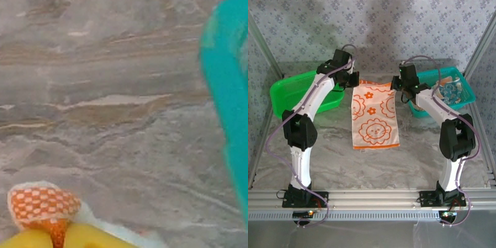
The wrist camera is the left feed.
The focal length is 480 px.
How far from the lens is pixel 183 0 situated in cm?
32.7

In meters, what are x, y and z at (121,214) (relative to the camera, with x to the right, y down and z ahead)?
(-0.002, 0.051, 0.286)

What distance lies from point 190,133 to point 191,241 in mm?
61

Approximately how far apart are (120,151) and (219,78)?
119mm

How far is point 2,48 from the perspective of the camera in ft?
1.107

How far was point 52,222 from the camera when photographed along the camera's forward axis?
3.61 inches

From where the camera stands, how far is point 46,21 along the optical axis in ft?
1.113

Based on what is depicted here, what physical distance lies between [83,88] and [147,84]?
0.042 meters

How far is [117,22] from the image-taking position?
1.081 feet

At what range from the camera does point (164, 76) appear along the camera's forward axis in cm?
31.0

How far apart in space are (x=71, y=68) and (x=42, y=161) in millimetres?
65

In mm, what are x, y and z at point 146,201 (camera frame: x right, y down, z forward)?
(12, 44, 286)

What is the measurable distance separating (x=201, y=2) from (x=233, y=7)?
12.9cm

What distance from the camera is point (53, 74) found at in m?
0.324

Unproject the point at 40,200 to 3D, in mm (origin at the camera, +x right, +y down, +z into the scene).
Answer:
(-16, 15, 93)

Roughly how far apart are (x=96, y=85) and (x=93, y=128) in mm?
30

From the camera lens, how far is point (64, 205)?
0.311 ft

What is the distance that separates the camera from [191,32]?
31.8 cm
